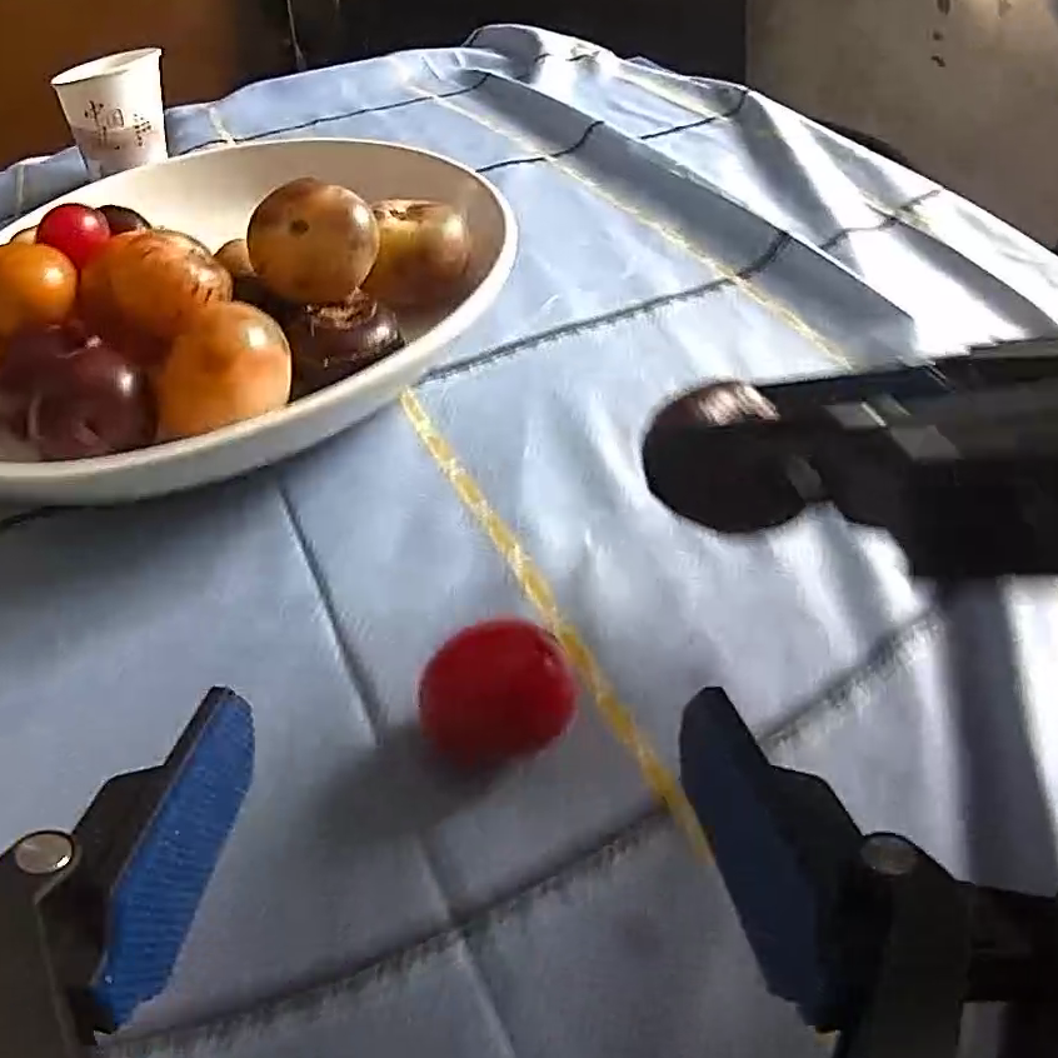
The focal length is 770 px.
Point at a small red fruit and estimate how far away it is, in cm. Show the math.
Position in the image: (499, 680)
Endpoints: (420, 711), (569, 671)
Span in pixels = sqrt((569 - 420)^2 + (711 - 671)^2) = 154 px
True span: about 3.1 cm
Distance from the camera = focal length * true span / span in pixels = 770 * 3.1 / 154 = 15.5 cm
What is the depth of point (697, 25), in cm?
130.9
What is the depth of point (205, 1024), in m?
0.122
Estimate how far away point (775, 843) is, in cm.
7.8
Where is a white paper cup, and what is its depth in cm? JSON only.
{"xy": [110, 99], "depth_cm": 38.4}
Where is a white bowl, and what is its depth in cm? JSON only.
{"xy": [200, 195], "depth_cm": 35.7}
